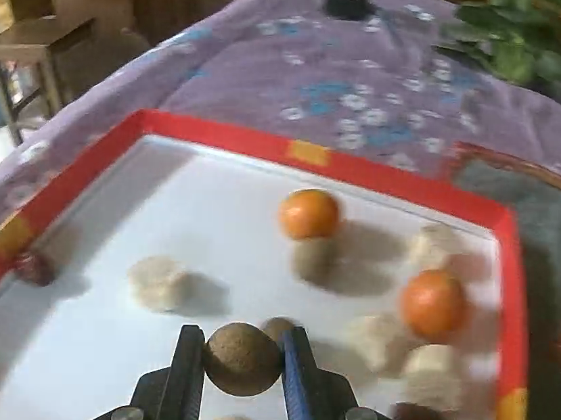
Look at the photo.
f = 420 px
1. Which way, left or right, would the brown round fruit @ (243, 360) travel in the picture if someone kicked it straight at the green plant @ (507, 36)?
right
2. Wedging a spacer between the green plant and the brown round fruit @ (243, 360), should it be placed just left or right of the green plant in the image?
left
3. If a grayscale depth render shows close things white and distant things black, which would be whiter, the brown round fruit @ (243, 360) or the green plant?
the brown round fruit
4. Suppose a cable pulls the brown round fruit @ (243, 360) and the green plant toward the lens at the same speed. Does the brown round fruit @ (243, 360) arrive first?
yes
